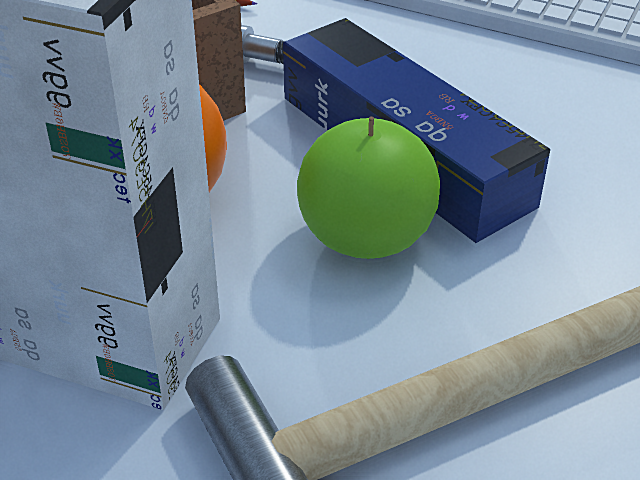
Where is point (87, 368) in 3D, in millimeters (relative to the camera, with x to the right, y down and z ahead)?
(-105, 58, 455)

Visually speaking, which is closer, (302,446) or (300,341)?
(302,446)

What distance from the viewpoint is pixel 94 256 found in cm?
40.2

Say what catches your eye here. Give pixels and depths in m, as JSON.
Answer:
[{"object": "box", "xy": [445, 119], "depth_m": 0.554}]

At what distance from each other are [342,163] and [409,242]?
55mm

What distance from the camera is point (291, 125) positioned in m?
0.622

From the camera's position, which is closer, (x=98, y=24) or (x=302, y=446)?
(x=98, y=24)

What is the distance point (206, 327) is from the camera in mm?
482

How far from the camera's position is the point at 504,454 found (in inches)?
17.28

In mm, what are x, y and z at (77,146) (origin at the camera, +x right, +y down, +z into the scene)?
(-88, -34, 365)

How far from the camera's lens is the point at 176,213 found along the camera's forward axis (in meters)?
0.416

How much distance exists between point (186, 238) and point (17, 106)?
3.90 inches

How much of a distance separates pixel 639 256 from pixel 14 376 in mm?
323

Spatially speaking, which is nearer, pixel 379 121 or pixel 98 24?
pixel 98 24

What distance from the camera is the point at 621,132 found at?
24.32 inches

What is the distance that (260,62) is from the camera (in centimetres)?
67.6

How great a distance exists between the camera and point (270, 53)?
65.7 cm

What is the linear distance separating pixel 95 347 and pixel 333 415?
10.9 centimetres
